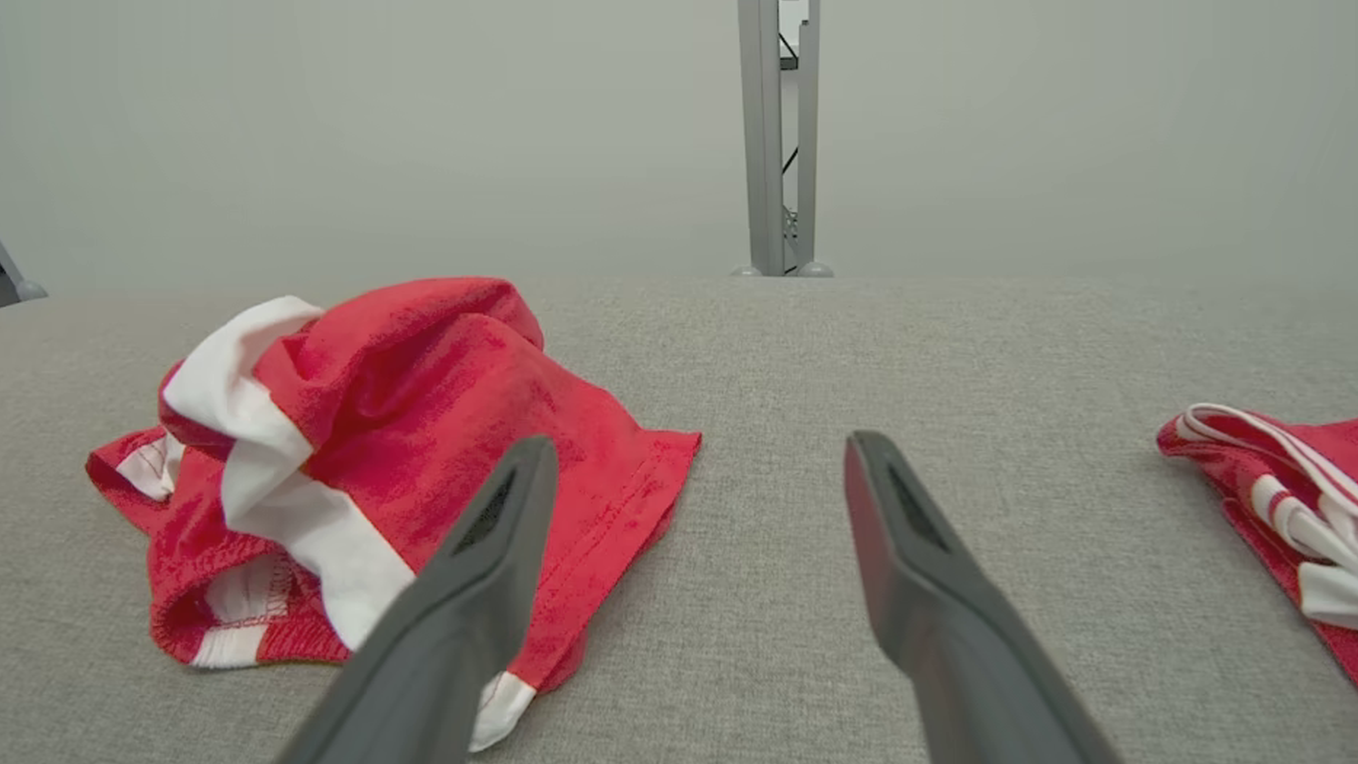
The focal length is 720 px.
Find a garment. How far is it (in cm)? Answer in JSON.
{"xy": [347, 411], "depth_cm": 21.3}
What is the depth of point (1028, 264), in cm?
72.0
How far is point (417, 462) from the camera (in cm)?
21.7
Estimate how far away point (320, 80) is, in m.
0.737
